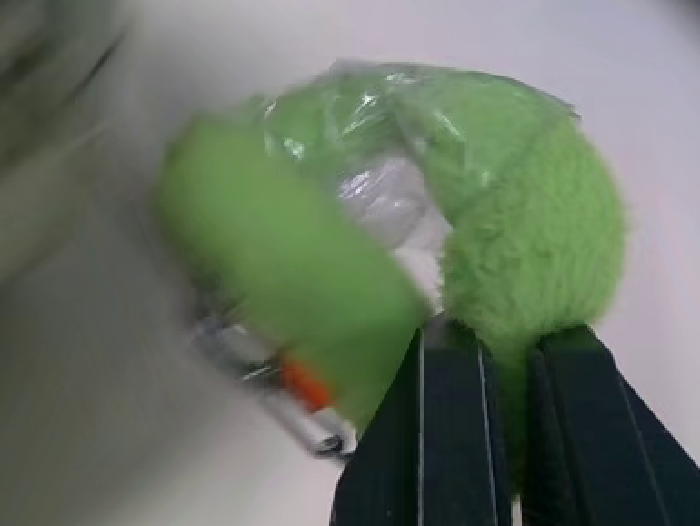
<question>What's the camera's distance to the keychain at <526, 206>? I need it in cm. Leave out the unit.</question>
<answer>8.8</answer>
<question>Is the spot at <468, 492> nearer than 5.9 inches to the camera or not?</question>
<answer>Yes.</answer>
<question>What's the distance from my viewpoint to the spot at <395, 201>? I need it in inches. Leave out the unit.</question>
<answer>4.1</answer>
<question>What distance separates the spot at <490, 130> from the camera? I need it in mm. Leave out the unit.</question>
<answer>95</answer>
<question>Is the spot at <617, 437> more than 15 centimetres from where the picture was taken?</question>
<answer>No.</answer>
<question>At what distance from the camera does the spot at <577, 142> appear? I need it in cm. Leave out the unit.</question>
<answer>9.7</answer>
